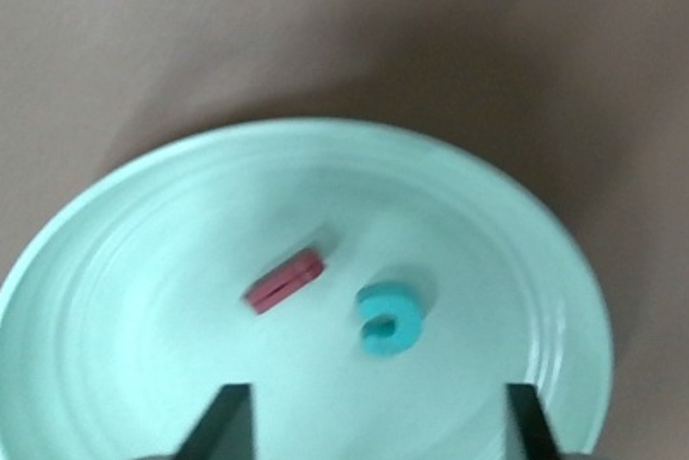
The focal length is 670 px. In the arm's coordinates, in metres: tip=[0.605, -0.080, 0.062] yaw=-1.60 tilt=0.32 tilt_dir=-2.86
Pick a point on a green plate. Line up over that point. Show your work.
Green plate: at (123, 397)
Going straight down, the gripper lands at: (369, 284)
Error right in the image ≈ -0.085 m
Error up in the image ≈ -0.037 m
Image right, in the arm's axes = (cos(yaw), sin(yaw)) = (cos(-1.60), sin(-1.60)) = (-0.029, -1.000)
Image up, in the arm's axes = (-sin(yaw), cos(yaw)) = (1.000, -0.029)
Move = error right × image right + error up × image up = -0.085 × (-0.029, -1.000) + (-0.037) × (1.000, -0.029) = (-0.035, 0.086) m
Target = tip + move = (0.605, -0.080) + (-0.035, 0.086) = (0.570, 0.006) m
Length of the move = √((-0.035)² + 0.086²) = 0.093 m
Lined up already (within 0.02 m)? 0.093 ≥ 0.02, so no
